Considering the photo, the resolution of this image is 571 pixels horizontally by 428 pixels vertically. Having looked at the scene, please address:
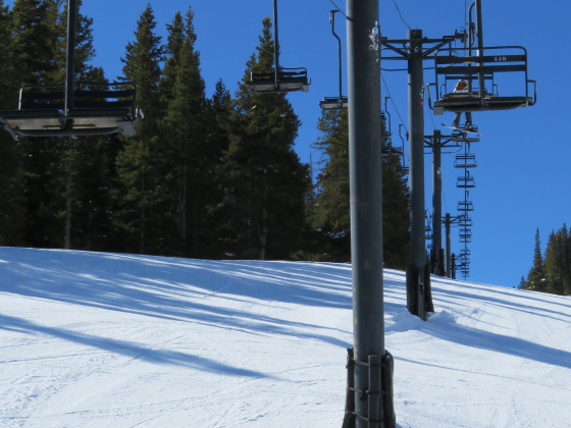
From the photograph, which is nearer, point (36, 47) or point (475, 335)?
point (475, 335)

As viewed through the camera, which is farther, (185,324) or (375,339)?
(185,324)

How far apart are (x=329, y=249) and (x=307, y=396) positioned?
129 ft

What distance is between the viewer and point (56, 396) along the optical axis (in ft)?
28.1

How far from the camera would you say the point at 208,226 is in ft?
150

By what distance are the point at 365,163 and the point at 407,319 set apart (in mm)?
8073

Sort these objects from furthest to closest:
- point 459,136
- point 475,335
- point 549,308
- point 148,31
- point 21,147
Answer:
point 148,31 → point 21,147 → point 459,136 → point 549,308 → point 475,335

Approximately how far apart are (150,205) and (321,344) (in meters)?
32.6

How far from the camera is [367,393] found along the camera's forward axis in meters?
7.10

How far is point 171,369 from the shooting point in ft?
32.6

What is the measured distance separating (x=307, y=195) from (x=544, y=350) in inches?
1570

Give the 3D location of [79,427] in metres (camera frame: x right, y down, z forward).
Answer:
(-1.76, 1.83, 7.72)

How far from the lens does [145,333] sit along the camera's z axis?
12.0m

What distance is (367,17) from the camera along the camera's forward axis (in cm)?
724

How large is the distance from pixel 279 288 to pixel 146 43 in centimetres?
3741

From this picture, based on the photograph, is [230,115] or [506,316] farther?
[230,115]

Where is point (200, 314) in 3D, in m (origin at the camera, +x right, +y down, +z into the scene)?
(-1.36, 1.62, 14.21)

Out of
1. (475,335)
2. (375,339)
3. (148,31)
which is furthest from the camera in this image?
(148,31)

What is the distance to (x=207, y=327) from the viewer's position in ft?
42.3

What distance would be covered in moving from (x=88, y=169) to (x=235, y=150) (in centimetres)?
737

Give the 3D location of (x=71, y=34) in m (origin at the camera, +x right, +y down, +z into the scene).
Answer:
(-2.27, -1.93, 9.33)

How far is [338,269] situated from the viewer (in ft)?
73.9

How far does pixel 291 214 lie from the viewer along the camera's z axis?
45359 millimetres
